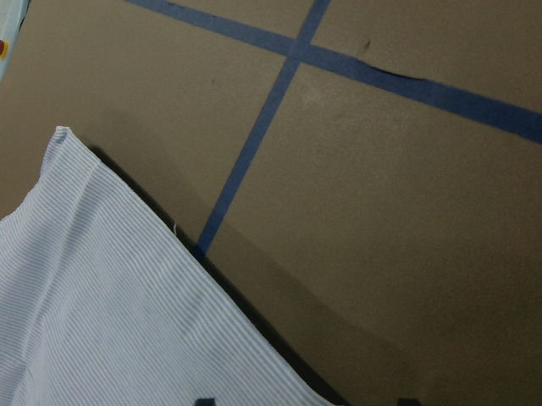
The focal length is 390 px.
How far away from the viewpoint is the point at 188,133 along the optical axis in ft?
0.817

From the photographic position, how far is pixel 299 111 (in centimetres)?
20.1

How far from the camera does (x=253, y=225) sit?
20.6 centimetres

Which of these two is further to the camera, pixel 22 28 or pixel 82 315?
pixel 22 28

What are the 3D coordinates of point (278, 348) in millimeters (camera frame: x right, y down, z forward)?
(3, 70, 186)

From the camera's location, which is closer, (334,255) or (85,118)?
(334,255)

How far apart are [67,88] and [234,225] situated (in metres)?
0.248

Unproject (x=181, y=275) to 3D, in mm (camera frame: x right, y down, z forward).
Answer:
(-50, 41, 215)

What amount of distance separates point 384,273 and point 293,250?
1.80 inches

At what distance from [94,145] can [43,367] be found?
0.572ft

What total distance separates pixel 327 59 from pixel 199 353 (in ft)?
0.535

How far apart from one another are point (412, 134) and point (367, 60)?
44 mm

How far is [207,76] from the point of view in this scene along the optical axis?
24.7cm

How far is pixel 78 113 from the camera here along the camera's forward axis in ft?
1.109

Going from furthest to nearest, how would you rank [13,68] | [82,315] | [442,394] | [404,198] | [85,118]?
1. [13,68]
2. [85,118]
3. [82,315]
4. [404,198]
5. [442,394]

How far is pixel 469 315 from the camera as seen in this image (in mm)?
142

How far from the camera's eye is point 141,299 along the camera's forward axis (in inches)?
9.24

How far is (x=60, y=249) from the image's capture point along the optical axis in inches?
11.50

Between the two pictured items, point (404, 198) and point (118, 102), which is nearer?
point (404, 198)

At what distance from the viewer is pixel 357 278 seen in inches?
6.63

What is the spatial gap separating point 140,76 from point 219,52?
0.265ft

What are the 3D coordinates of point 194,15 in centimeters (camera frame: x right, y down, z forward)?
(-5.3, -12.6, 26.5)

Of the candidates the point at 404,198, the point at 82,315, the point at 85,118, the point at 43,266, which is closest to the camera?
the point at 404,198
